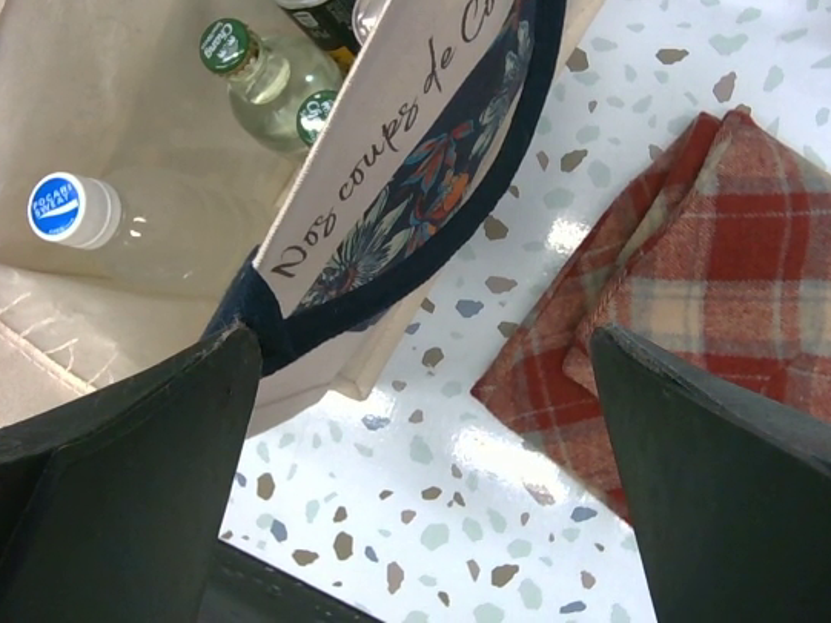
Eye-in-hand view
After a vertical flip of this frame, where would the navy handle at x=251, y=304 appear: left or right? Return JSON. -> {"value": "left"}
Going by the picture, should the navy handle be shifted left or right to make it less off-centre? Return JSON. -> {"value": "right"}
